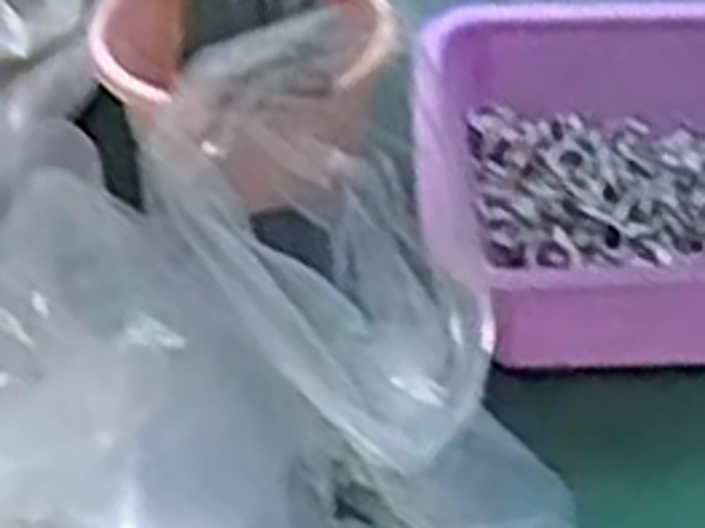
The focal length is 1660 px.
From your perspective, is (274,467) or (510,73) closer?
(274,467)

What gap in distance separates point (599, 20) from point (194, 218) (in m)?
0.327

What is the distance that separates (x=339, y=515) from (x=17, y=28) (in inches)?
12.86

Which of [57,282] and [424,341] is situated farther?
[57,282]

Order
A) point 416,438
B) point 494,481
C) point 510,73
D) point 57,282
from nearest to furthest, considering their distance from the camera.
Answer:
point 416,438 < point 494,481 < point 57,282 < point 510,73

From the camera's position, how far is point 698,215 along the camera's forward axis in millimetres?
838

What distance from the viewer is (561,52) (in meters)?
0.870

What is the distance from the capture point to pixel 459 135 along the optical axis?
85.0 cm

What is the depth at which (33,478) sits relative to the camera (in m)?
0.555

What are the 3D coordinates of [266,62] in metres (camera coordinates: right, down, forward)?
(-0.032, -0.076, 0.632)

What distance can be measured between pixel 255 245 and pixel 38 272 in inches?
8.40

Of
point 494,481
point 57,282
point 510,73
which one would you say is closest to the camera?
point 494,481

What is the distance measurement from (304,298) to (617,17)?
33.7 cm

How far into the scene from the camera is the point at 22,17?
2.873ft

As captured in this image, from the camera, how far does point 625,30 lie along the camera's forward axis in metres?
0.867

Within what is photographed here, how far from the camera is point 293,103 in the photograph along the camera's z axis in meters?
0.635

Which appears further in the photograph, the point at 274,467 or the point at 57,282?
the point at 57,282

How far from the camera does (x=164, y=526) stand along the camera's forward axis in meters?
0.641

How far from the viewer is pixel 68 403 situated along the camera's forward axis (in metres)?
0.554

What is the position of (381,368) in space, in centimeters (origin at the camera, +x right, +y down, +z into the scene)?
(1.1, 3.8, 60.4)

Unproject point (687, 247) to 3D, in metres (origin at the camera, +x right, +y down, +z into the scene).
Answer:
(0.168, -0.008, 0.826)

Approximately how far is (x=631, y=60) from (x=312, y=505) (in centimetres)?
32.5

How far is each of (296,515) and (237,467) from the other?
3.1 cm
